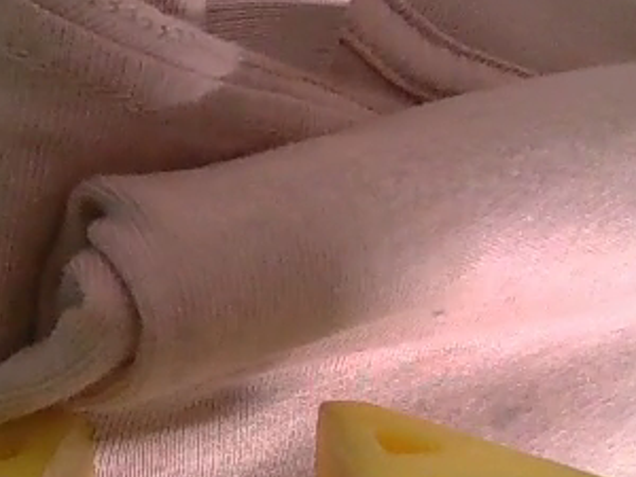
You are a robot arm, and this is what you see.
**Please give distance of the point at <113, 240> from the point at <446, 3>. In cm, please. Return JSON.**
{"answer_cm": 7}

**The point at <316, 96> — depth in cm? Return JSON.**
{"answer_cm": 10}

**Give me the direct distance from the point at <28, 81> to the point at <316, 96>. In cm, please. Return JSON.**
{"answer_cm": 4}

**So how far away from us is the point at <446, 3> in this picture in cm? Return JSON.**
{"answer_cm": 13}

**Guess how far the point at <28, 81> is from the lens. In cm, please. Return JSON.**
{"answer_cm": 8}

